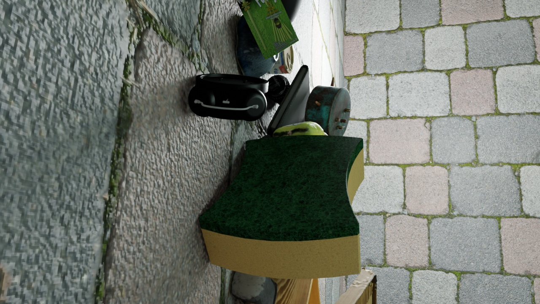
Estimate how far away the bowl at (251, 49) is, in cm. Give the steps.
Edge pixels: (237, 23), (274, 64)
True size ≈ 9.3 cm
Size in pixels = √((274 - 237)² + (64 - 23)²) = 55 px
Focal length ≈ 390 px
Distance from the camera = focal length · true size / size in pixels = 390 · 9.3 / 55 = 65.9 cm
